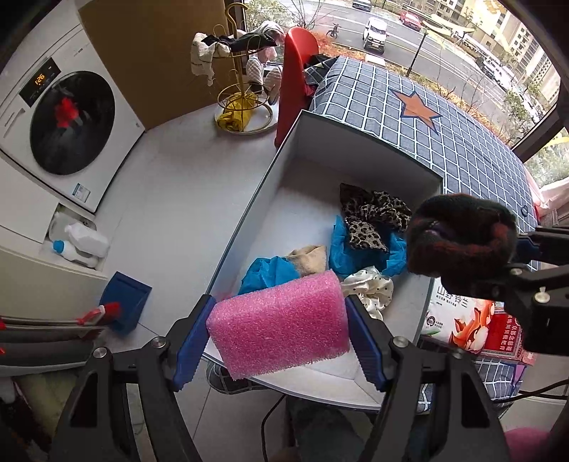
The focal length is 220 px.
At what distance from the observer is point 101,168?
800 mm

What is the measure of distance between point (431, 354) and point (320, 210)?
246mm

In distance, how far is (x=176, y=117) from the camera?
3.433 feet

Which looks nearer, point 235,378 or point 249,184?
point 235,378

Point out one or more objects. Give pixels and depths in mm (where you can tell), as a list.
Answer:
- checked quilt [444,117]: 369 mm
- gold wire rack [242,82]
- window [444,32]
- front-load washing machine [67,124]

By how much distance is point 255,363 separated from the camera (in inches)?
3.82

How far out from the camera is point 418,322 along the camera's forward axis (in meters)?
0.175

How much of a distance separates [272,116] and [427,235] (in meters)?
1.141

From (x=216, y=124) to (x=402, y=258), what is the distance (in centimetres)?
113.2

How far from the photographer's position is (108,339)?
730 mm

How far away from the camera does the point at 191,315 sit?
95mm

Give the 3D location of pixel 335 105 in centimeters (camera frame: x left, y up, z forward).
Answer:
(-10.8, 26.2, 35.0)

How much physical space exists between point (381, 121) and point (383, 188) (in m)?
0.179

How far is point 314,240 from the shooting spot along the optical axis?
28.3 cm

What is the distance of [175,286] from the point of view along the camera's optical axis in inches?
31.68

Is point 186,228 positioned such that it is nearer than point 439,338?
No

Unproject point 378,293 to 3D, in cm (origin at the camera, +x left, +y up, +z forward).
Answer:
(-11.7, -6.0, 23.3)
